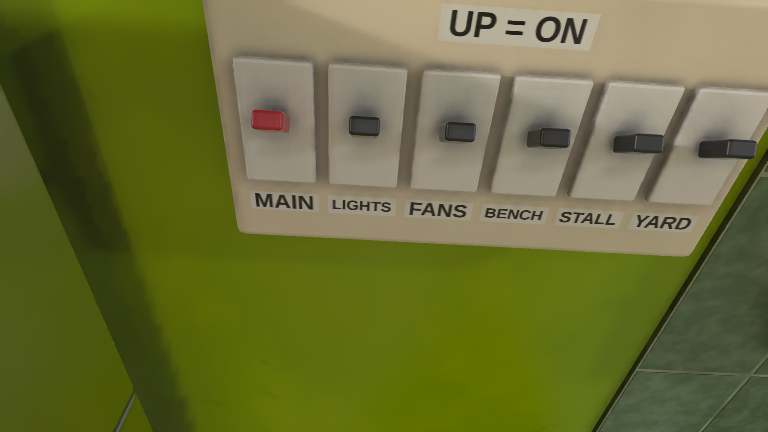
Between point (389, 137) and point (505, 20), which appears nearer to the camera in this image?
point (505, 20)

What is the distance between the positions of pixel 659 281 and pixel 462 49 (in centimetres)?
32.8

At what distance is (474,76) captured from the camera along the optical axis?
0.24m

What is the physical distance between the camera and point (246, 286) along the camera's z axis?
1.460 feet

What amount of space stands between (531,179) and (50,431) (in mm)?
342

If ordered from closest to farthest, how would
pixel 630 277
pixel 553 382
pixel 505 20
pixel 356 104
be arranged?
pixel 505 20
pixel 356 104
pixel 630 277
pixel 553 382

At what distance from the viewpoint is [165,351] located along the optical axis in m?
0.51

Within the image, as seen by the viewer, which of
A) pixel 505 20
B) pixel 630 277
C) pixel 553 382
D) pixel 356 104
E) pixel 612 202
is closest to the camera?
pixel 505 20

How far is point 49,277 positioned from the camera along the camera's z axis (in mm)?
287

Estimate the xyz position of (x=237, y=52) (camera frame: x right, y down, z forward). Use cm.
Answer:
(-7.7, -8.6, 24.5)

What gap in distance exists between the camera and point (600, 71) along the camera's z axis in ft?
0.82

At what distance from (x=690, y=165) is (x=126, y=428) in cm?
46.7

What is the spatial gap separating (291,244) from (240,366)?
0.20 m

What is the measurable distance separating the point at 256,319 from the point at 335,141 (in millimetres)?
272

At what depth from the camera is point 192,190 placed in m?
0.38

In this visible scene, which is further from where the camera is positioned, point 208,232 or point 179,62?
point 208,232

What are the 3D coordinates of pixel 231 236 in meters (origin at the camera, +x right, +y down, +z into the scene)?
(-0.134, 0.018, 0.409)

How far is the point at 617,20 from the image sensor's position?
0.23 meters

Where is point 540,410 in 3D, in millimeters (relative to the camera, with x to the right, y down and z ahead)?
(191, 238, 568)

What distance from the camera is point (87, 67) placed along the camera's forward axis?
32.0cm

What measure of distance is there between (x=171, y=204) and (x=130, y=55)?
0.12 m

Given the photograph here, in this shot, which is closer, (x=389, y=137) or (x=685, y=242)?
(x=389, y=137)

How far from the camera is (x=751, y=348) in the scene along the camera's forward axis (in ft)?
1.59
